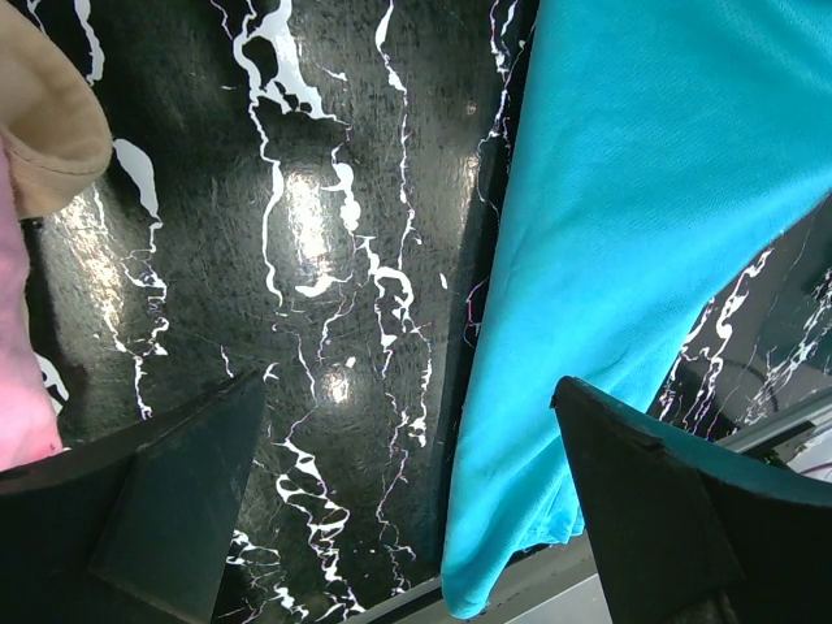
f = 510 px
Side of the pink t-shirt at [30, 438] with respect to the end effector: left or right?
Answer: Left.
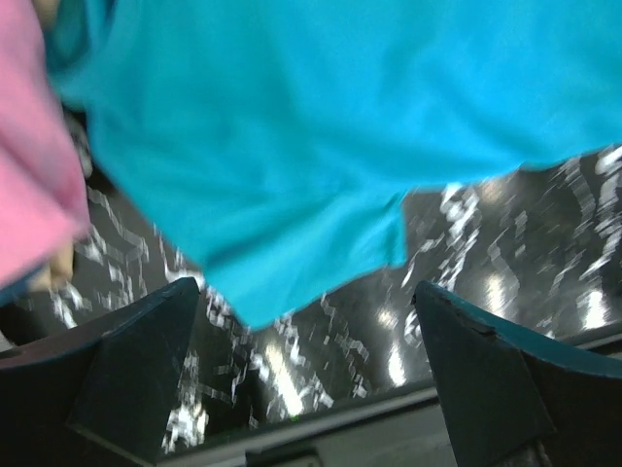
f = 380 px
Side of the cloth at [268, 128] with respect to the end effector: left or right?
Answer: Left.
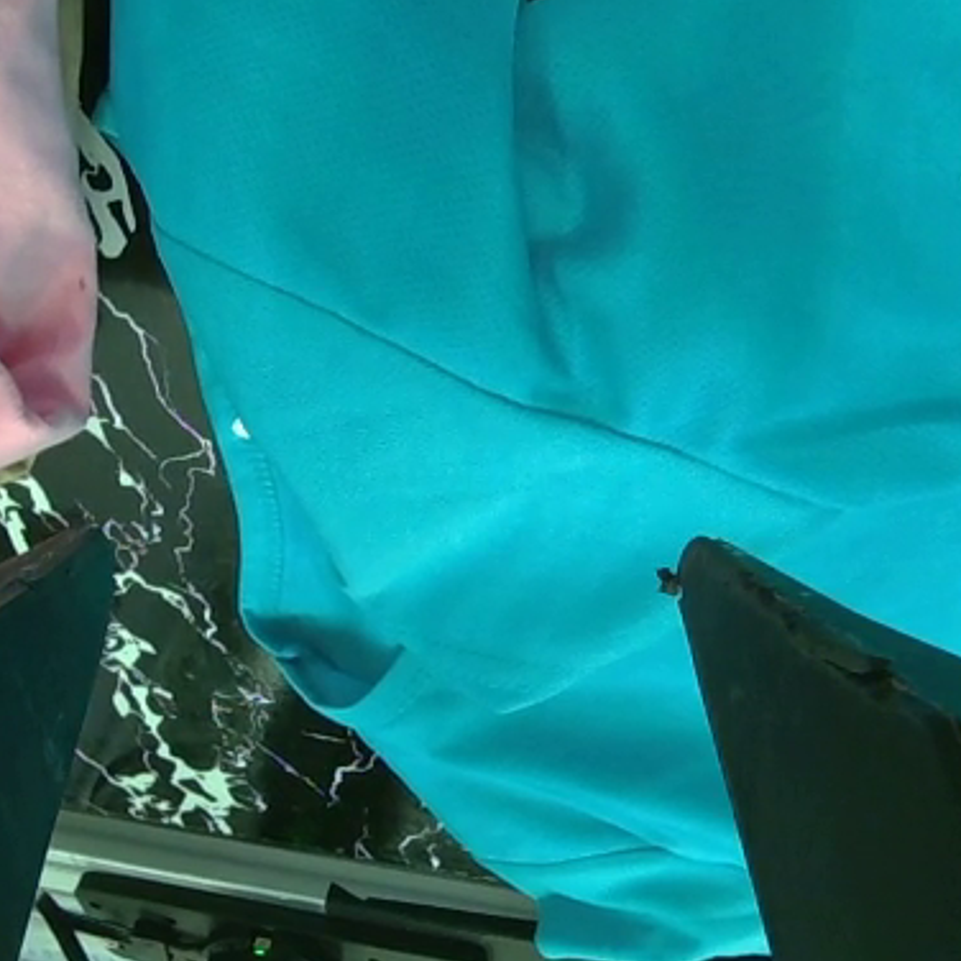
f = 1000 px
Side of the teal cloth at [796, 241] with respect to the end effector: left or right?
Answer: Right.
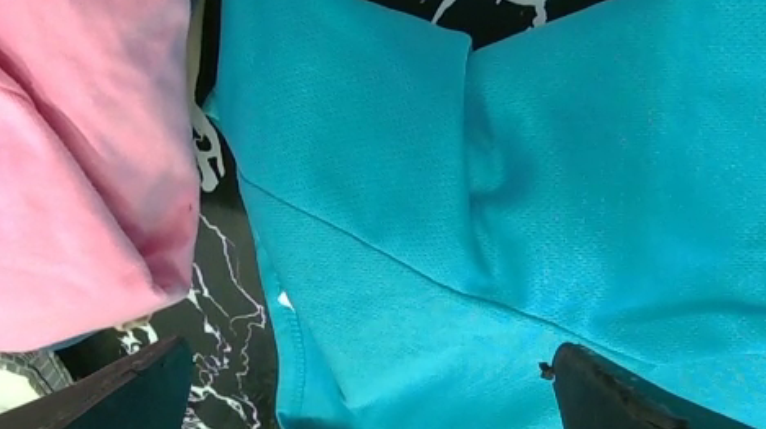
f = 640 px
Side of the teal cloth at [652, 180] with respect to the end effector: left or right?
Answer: Right.
